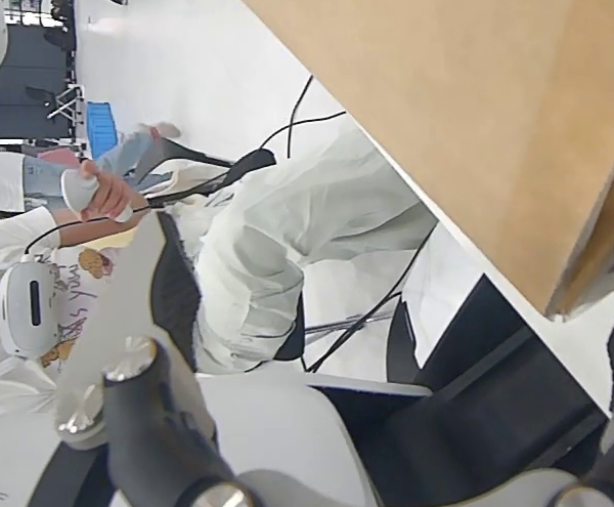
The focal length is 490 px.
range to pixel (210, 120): 268.3 centimetres.
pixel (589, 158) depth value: 9.3 centimetres.
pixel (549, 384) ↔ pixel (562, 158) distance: 65.8 centimetres.
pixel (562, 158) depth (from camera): 9.8 centimetres.
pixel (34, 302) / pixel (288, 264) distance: 44.8 centimetres.
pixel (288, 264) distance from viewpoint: 83.9 centimetres.
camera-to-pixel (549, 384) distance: 65.7 centimetres.
